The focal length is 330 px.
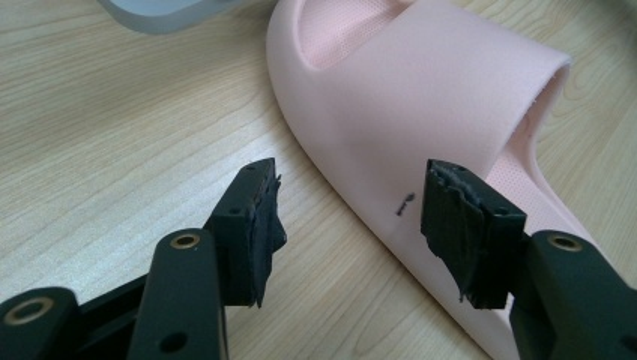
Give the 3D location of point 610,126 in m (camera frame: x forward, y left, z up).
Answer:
(0.267, -0.241, 0.044)

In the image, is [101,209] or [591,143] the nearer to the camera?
[101,209]

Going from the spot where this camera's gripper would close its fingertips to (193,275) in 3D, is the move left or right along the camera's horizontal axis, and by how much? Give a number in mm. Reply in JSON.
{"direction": "left", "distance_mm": 34}

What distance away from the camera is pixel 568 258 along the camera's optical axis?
6.5 centimetres

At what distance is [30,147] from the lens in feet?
0.443

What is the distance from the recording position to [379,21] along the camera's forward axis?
0.186 metres

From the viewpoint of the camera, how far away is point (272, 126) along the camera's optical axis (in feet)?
0.566

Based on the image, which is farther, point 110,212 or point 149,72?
point 149,72

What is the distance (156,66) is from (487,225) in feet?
0.548

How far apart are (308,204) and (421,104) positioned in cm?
7.1

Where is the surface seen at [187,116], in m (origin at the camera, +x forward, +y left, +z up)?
(0.161, 0.065, 0.032)

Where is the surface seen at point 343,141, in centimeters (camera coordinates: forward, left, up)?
(14.7, -1.1, 1.7)

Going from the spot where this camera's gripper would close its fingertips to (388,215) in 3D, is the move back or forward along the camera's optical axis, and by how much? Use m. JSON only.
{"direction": "forward", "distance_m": 0.037}

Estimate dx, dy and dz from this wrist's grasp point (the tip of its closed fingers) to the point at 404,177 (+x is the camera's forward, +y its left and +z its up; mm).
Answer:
(25, -26, 3)

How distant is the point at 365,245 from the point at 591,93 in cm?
26.0

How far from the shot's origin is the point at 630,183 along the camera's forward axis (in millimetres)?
246

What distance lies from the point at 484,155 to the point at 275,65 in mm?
107

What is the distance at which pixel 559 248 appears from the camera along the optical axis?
0.067 m

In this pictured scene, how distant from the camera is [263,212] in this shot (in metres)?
0.085

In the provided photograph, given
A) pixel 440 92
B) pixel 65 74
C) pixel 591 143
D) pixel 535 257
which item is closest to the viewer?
pixel 535 257

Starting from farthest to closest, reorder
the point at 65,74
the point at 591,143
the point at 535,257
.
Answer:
the point at 591,143 > the point at 65,74 > the point at 535,257

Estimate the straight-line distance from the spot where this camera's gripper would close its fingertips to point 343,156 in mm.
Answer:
40

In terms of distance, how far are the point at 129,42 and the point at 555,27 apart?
348mm

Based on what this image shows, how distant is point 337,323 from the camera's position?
146mm

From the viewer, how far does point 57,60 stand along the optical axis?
5.98 inches

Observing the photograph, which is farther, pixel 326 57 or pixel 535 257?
pixel 326 57

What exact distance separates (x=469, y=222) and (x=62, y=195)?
151 millimetres
